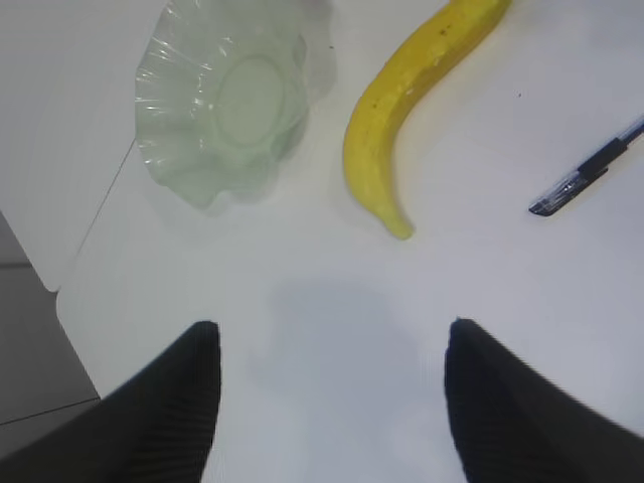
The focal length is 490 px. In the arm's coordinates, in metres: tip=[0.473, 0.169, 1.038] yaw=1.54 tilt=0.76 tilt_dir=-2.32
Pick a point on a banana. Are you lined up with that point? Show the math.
Banana: pixel (457, 29)
Where the gripper would land if lowered straight down: (556, 306)
Gap right in the image ≈ -0.049 m
Gap up in the image ≈ 0.192 m
Image right, in the arm's axes = (cos(yaw), sin(yaw)) = (cos(1.54), sin(1.54)) = (0.031, 1.000)
Image up, in the arm's axes = (-sin(yaw), cos(yaw)) = (-1.000, 0.031)
Move = gap right × image right + gap up × image up = -0.049 × (0.031, 1.000) + 0.192 × (-1.000, 0.031) = (-0.194, -0.043) m
Goal = tip + move = (0.473, 0.169) + (-0.194, -0.043) = (0.279, 0.126) m
Length of the move = √((-0.194)² + (-0.043)²) = 0.199 m
Lined up (within 0.02 m)? 0.199 ≥ 0.02, so no
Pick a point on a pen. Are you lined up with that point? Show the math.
Pen: pixel (567, 190)
Where the gripper would land if lowered straight down: (556, 306)
Gap right in the image ≈ 0.012 m
Gap up in the image ≈ 0.076 m
Image right, in the arm's axes = (cos(yaw), sin(yaw)) = (cos(1.54), sin(1.54)) = (0.031, 1.000)
Image up, in the arm's axes = (-sin(yaw), cos(yaw)) = (-1.000, 0.031)
Move = gap right × image right + gap up × image up = 0.012 × (0.031, 1.000) + 0.076 × (-1.000, 0.031) = (-0.076, 0.014) m
Goal = tip + move = (0.473, 0.169) + (-0.076, 0.014) = (0.397, 0.183) m
Length of the move = √((-0.076)² + 0.014²) = 0.077 m
Lined up (within 0.02 m)? 0.077 ≥ 0.02, so no
